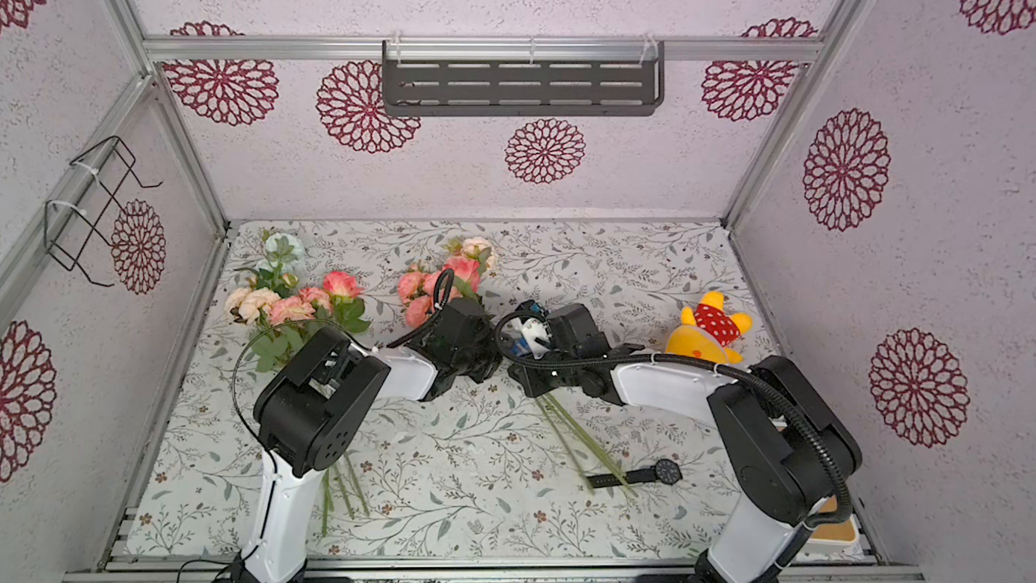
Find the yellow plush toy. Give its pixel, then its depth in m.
(707, 331), 0.971 m
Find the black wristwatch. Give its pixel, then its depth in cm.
(667, 471), 87.2 cm
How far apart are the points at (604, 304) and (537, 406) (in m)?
0.294
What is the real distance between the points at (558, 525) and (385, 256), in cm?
62.8
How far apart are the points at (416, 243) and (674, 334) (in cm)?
55.9
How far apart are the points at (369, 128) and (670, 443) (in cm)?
81.3
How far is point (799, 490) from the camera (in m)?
0.472
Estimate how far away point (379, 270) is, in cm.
115.4
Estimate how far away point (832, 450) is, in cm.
49.3
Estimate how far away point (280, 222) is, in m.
1.251
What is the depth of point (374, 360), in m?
0.582
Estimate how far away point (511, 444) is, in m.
0.911
